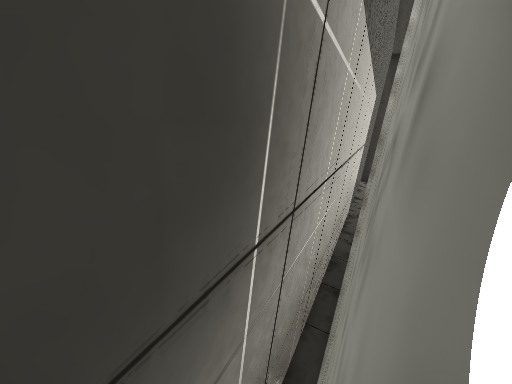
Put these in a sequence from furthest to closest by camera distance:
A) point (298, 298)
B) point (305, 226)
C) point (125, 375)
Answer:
point (298, 298), point (305, 226), point (125, 375)

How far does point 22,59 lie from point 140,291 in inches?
6.50

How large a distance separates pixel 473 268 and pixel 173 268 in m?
0.237

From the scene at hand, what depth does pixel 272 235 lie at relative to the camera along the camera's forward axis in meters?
0.474

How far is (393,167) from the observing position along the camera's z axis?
0.087 metres

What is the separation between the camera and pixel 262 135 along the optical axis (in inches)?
12.96

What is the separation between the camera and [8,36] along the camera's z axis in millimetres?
97

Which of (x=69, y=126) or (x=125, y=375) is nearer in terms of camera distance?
(x=69, y=126)

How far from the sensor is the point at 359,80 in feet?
3.729

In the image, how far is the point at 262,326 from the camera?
56.8cm

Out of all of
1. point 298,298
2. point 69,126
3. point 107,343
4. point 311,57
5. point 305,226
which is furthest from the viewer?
point 298,298

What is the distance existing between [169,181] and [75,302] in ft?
0.324

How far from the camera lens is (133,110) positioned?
152 millimetres

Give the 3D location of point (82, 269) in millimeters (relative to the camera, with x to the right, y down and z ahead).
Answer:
(-107, 48, 146)

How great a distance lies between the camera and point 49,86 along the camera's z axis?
112 millimetres

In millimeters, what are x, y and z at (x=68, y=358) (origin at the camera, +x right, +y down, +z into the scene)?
(-119, 106, 152)

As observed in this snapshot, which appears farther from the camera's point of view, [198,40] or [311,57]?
[311,57]

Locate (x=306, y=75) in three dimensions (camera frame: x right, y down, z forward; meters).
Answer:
(0.092, -0.213, 0.436)

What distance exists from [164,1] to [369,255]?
19.1 cm

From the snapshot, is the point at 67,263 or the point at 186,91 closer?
the point at 67,263

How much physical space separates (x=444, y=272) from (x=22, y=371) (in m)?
0.202

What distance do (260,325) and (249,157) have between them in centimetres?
42.7

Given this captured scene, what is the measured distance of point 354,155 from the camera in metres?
1.968
